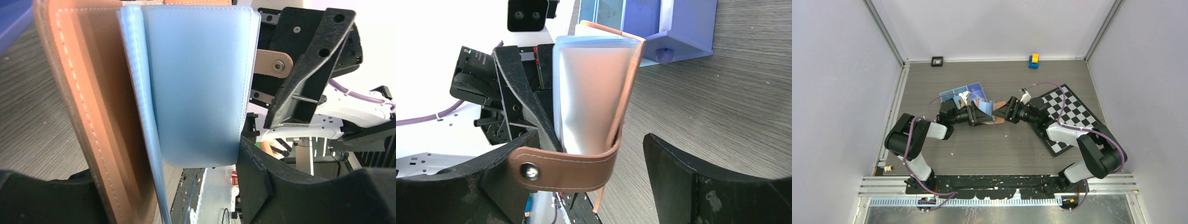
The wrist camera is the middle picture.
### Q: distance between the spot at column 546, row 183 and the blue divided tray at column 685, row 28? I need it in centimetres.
18.0

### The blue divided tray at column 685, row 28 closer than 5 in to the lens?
no

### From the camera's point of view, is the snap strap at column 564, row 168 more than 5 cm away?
yes

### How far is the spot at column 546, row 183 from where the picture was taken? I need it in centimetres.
10.2

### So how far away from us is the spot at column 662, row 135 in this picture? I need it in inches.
10.5

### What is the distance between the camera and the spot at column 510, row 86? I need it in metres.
0.184

